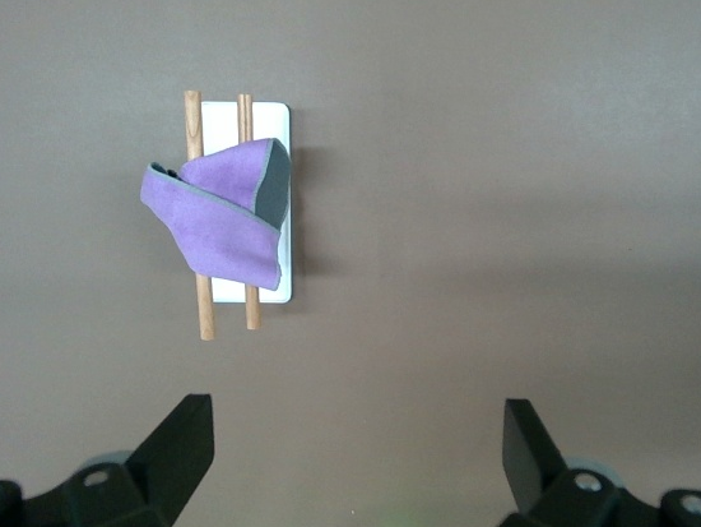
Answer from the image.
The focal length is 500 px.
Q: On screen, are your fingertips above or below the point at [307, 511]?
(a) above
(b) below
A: a
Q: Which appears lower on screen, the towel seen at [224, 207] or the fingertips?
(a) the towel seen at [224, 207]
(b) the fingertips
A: b
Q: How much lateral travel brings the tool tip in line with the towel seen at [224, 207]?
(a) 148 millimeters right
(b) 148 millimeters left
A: b
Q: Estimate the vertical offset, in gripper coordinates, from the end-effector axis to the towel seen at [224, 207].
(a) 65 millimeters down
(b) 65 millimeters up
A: b
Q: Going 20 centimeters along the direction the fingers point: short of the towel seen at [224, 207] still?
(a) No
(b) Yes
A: b
